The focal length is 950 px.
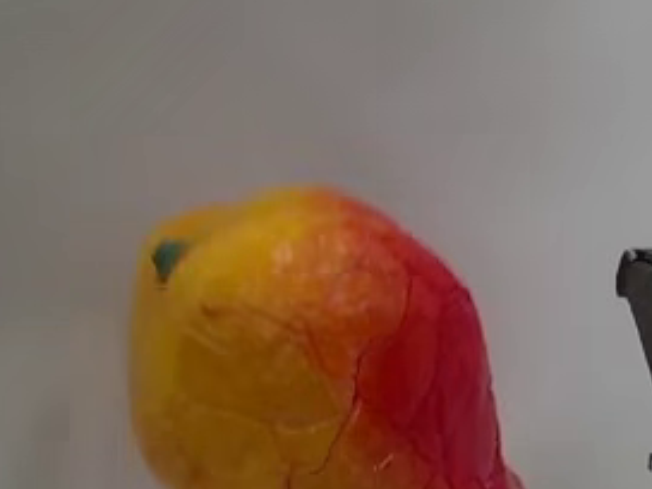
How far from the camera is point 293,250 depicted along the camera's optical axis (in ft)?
0.388

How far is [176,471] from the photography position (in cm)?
11.9

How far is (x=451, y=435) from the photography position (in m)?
0.124

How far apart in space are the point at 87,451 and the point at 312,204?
0.045m

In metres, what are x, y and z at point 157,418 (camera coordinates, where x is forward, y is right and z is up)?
(0.118, -0.021, -0.022)

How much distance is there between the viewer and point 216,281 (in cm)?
11.6

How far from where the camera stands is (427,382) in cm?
12.2

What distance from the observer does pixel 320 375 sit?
0.376 ft

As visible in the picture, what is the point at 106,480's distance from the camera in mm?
126

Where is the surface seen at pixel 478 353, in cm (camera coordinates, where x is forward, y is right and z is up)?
(13.1, 2.0, -1.5)

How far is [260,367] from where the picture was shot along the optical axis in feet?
0.374

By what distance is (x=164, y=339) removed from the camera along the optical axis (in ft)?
0.386

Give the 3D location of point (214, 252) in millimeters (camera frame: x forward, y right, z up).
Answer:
(119, -14, -1)
